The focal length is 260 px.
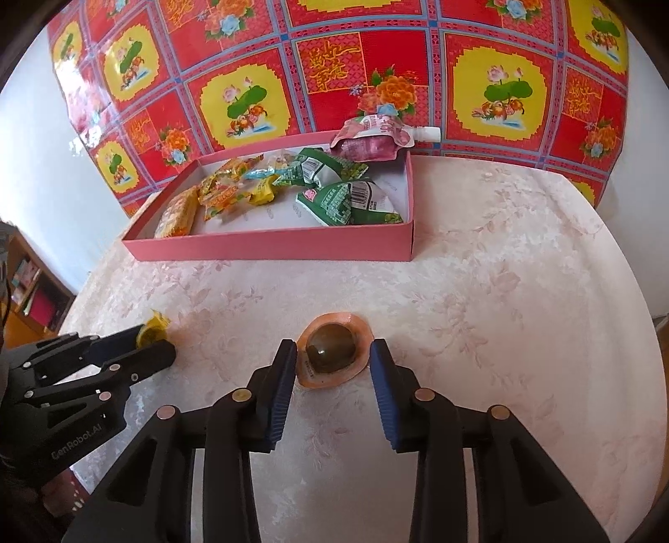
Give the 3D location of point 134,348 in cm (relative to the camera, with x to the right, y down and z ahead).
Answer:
(-14.3, 4.9, 13.6)

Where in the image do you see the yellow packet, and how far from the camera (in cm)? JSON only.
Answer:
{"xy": [153, 327], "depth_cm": 13.6}

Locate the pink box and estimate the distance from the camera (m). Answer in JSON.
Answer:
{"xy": [271, 249], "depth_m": 0.173}

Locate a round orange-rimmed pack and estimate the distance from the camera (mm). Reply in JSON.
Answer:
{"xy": [332, 349], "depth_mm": 121}

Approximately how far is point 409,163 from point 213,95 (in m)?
0.247

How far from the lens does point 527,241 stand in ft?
0.501

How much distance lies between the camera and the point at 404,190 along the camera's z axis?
208mm

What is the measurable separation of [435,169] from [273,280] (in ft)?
0.633

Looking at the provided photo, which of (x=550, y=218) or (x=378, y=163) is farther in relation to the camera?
(x=378, y=163)

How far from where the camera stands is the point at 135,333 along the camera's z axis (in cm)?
13.9

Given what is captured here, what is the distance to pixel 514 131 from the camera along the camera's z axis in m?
0.204

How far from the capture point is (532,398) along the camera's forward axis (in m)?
0.094

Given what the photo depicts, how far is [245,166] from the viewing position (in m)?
0.257

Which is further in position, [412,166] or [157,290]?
[412,166]

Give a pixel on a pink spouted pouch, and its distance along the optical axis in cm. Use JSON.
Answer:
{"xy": [372, 139], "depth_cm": 19.1}

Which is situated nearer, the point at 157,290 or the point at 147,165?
the point at 157,290

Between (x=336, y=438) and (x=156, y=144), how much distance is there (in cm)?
42.2

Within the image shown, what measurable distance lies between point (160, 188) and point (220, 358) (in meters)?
0.370

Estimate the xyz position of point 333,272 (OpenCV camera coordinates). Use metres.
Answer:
(-0.002, -0.005, 0.168)

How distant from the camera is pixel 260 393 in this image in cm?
7.8

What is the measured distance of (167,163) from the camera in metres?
0.304
